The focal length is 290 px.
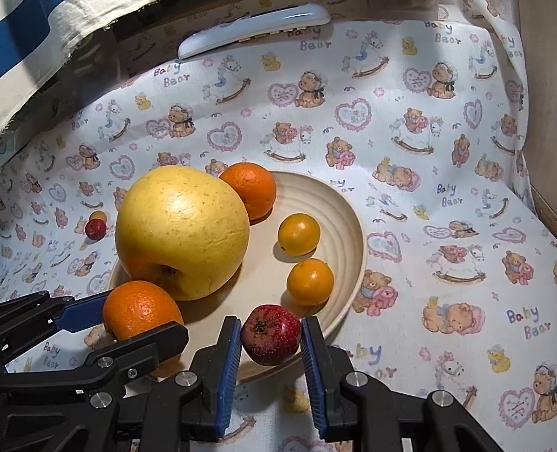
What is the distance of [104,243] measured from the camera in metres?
0.29

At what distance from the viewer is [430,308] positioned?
0.532 ft

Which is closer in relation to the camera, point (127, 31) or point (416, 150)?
point (416, 150)

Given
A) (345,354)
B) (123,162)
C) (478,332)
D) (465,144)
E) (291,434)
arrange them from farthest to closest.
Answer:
1. (123,162)
2. (465,144)
3. (478,332)
4. (291,434)
5. (345,354)

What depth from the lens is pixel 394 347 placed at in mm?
142

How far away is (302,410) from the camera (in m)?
0.13

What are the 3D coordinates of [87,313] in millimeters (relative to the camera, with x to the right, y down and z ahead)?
(-114, 50, 138)

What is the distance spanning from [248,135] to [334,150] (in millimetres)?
88

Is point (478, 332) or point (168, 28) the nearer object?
point (478, 332)

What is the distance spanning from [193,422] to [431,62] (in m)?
0.31

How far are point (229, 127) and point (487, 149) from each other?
0.922 feet

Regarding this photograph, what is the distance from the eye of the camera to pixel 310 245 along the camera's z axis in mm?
192

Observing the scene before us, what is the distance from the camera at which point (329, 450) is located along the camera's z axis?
0.11 m

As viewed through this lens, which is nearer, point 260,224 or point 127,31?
point 260,224

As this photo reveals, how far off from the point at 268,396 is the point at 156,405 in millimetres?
92

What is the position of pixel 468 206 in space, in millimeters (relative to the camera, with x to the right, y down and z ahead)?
(197, -24, 250)

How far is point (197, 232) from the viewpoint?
0.14 m

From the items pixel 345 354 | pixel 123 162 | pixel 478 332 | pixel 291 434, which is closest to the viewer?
pixel 345 354

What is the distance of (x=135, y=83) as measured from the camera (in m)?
0.24

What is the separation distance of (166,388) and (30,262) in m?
0.42

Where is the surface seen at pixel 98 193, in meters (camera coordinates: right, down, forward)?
(-0.233, -0.047, 0.319)

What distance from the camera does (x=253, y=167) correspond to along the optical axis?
0.22 meters

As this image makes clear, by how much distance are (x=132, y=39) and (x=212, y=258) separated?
365mm
